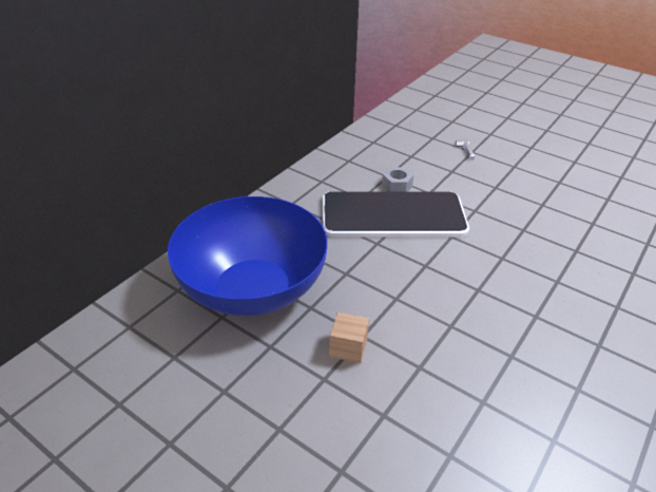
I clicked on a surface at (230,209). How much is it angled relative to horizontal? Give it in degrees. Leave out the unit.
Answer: 79
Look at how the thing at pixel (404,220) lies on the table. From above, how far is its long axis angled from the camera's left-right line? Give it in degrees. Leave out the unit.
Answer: 1
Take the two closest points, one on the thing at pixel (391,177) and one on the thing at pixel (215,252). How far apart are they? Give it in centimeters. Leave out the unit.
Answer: 14.8
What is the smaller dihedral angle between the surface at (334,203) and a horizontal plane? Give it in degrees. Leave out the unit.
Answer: 0
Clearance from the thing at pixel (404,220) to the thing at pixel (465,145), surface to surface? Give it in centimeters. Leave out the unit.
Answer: 8.9
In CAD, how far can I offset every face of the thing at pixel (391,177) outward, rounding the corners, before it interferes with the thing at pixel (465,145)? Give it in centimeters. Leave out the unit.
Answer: 9.9
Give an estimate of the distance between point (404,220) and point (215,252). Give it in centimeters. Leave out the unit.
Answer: 20.7
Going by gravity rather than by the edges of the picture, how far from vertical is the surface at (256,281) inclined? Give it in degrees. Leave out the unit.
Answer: 90
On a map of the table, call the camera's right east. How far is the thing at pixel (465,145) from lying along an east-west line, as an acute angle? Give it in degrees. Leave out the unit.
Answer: 86
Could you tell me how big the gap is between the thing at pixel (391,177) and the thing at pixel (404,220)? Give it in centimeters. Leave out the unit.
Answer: 0.4
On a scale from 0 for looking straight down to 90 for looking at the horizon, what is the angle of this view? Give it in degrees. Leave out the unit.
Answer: 50
